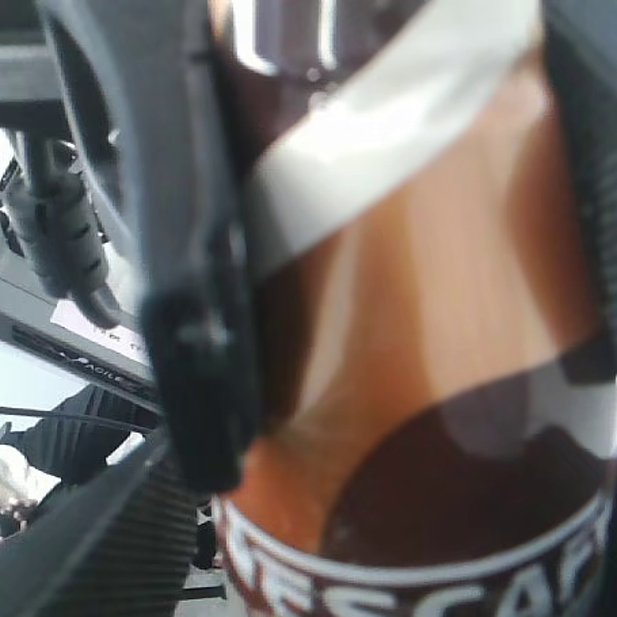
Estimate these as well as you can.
Seen from the camera, the coffee bottle lies at a depth of 3.0 in.
